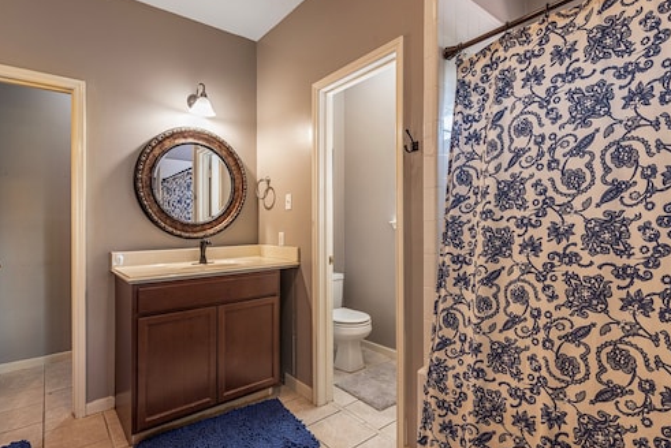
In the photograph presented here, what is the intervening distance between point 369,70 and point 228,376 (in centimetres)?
198

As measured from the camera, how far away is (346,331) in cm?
270

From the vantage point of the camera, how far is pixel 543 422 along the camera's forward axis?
131cm

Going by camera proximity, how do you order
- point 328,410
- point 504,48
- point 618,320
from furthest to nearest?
point 328,410, point 504,48, point 618,320

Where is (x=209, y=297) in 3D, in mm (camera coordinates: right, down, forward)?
(-750, 426, 1995)

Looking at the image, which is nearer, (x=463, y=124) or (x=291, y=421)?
(x=463, y=124)

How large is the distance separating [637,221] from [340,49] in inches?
64.3

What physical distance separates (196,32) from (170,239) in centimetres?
155

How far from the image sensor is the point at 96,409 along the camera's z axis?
2.08m

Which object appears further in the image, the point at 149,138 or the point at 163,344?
the point at 149,138

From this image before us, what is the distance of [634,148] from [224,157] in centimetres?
230

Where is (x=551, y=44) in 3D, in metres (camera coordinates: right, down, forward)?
(0.77, -0.66, 1.31)

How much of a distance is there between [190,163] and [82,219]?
0.78m

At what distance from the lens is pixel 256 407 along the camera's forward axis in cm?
220

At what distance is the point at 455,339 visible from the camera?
1.52 m

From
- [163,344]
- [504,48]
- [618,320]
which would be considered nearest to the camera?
[618,320]

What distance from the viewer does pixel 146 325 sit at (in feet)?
5.84

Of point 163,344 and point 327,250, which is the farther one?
point 327,250

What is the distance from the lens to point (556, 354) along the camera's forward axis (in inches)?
50.5

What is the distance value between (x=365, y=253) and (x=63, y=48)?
8.99ft

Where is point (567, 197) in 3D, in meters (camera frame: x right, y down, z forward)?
(0.78, -0.10, 1.26)

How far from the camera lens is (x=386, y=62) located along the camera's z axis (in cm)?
182

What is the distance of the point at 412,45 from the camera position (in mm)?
1671
